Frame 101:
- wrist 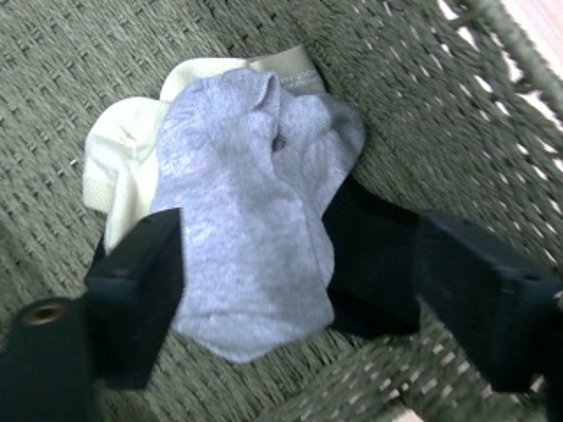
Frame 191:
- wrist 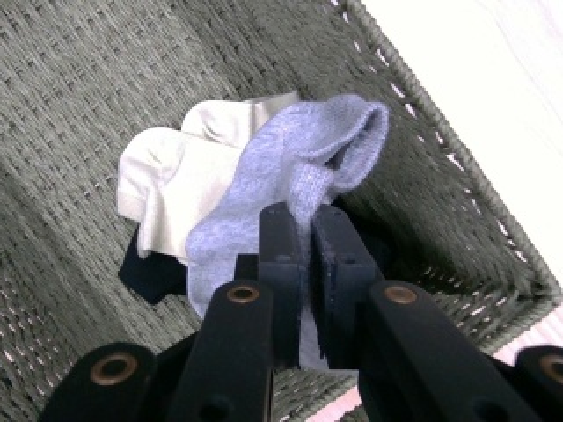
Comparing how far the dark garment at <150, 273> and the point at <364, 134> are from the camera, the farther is the dark garment at <150, 273>.
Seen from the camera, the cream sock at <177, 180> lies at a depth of 244 mm.
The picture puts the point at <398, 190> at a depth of 250 mm.
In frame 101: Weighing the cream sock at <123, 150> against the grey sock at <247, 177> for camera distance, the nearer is the grey sock.
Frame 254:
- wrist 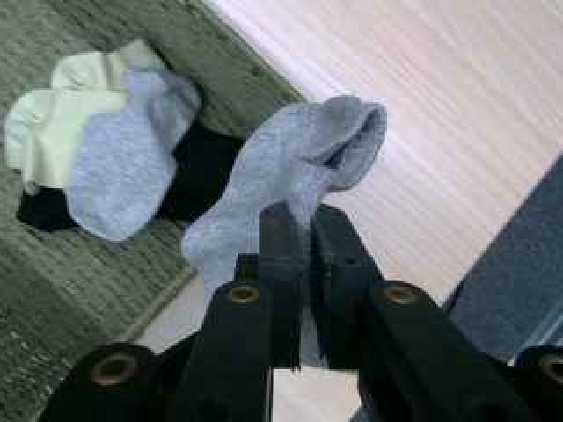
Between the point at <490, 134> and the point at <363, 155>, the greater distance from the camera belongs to the point at <490, 134>.
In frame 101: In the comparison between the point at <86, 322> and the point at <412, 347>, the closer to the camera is the point at <86, 322>.
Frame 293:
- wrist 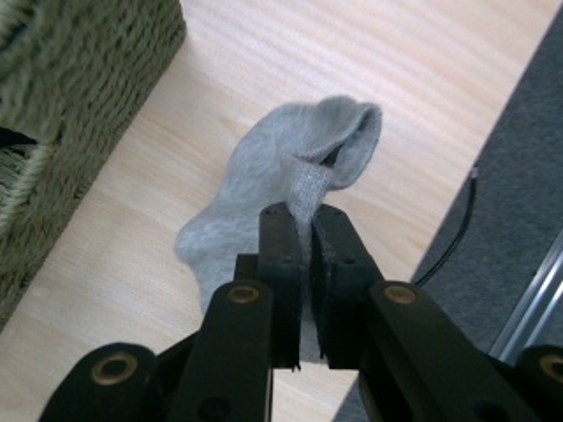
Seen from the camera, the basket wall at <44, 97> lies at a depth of 123 mm.
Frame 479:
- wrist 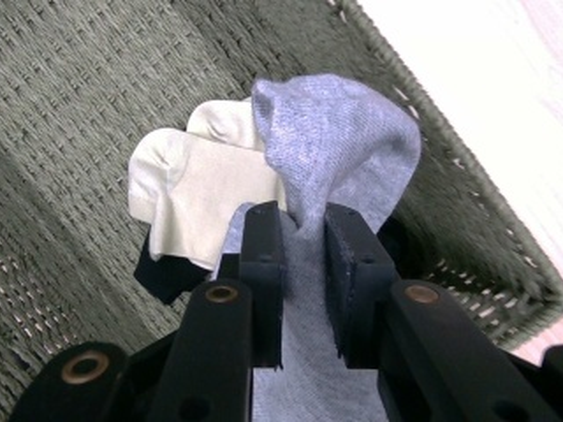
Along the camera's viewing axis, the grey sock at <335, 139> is 88 mm out.
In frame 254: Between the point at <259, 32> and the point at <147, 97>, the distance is 128 mm.
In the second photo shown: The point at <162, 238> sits 237 mm from the camera.
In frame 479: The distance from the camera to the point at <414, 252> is 282 mm.
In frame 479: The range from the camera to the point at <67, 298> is 285 mm.
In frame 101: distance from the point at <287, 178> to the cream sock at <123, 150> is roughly 96 mm
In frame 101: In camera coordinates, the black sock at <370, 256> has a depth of 180 mm.
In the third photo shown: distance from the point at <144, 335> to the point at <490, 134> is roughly 360 mm
